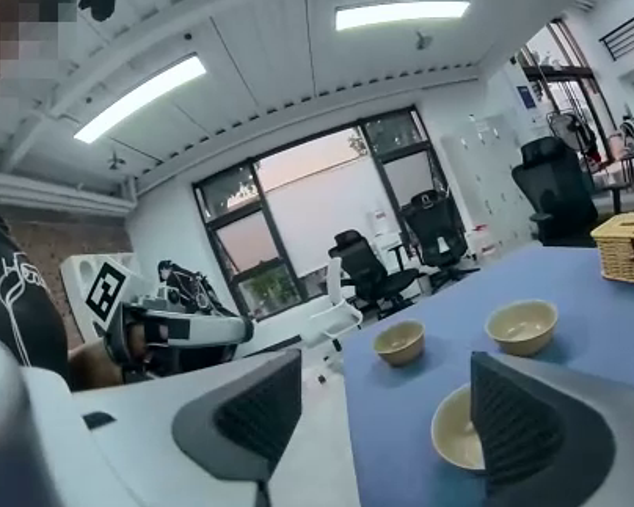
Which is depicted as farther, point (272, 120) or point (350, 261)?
point (272, 120)

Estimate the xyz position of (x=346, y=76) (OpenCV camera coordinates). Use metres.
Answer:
(0.253, -2.280, 2.621)

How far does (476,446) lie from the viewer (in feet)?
0.577

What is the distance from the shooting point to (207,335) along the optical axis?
221 mm

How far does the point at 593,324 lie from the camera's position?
0.661ft

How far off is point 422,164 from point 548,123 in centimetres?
272.6

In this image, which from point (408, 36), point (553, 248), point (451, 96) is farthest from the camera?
point (451, 96)

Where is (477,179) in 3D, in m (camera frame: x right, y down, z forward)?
(2.001, -0.957, 2.460)

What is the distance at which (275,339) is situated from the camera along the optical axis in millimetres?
3383

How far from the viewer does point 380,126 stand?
130.06 inches

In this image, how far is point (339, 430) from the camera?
1.311 metres

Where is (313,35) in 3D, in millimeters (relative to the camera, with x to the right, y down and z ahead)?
(-174, -2076, 1828)

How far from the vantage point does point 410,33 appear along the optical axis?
1935 mm

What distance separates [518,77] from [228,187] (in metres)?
5.411

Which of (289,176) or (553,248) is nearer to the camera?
(553,248)

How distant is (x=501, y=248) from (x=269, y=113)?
143.34 inches

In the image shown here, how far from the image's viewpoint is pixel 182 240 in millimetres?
3407

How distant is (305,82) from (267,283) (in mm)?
2760

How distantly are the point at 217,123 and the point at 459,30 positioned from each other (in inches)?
128.59

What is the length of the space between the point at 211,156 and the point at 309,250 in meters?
1.904

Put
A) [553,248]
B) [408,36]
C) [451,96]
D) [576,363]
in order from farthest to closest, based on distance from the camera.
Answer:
[451,96] > [408,36] > [553,248] > [576,363]

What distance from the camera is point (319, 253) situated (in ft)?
11.448

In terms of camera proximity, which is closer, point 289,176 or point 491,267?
point 491,267
